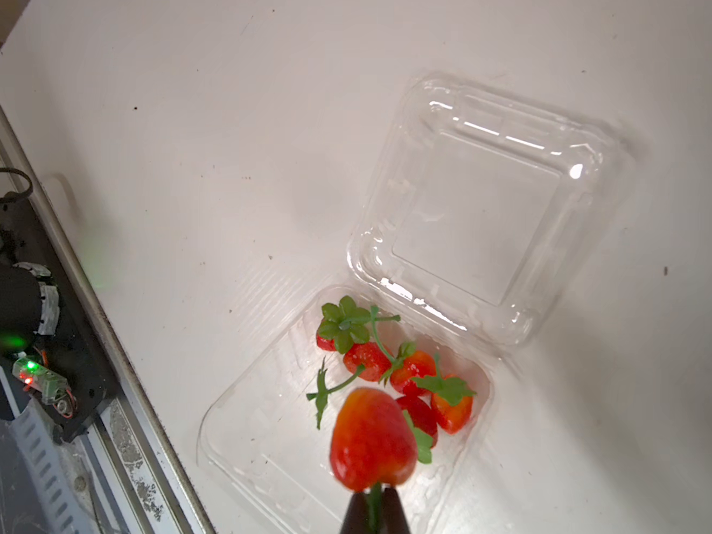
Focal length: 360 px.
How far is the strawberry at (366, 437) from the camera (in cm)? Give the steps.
Real span ≈ 2.2 cm
Edges: (331, 444), (412, 430)
Span in the image = sqrt((412 - 331)^2 + (444 - 430)^2) = 82 px
Distance = focal length * real span / span in the image = 360 * 2.2 / 82 = 9.7 cm
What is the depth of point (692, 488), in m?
0.157
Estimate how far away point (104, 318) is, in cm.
28.6
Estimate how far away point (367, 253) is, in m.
0.210
